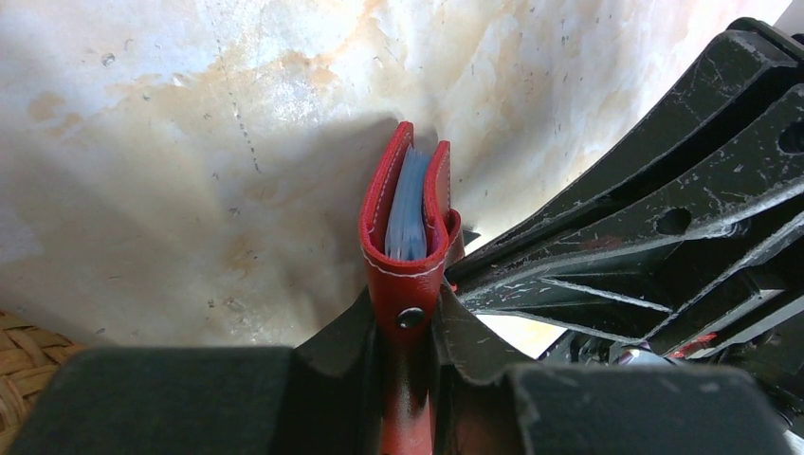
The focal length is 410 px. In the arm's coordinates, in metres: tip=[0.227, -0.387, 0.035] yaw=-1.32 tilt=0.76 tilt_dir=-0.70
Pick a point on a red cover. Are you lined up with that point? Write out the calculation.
Red cover: at (403, 280)
Going straight down, the gripper lands at: (377, 257)
Error right in the picture ~ -0.031 m (measured in the arm's xy plane; from this camera angle, the point appears right of the landing spot)
Error up in the picture ~ 0.034 m (measured in the arm's xy plane; from this camera angle, the point appears below the landing spot)
Picture right, in the arm's axes = (cos(yaw), sin(yaw)) = (cos(-1.32), sin(-1.32)) = (0.248, -0.969)
Picture up, in the arm's axes = (-sin(yaw), cos(yaw)) = (0.969, 0.248)
Move = error right * picture right + error up * picture up = -0.031 * (0.248, -0.969) + 0.034 * (0.969, 0.248) = (0.025, 0.038) m
Target = tip + move = (0.227, -0.387) + (0.025, 0.038) = (0.252, -0.349) m
Length of the move = sqrt(0.025**2 + 0.038**2) = 0.045 m
Lined up (within 0.02 m)? 0.045 >= 0.02, so no
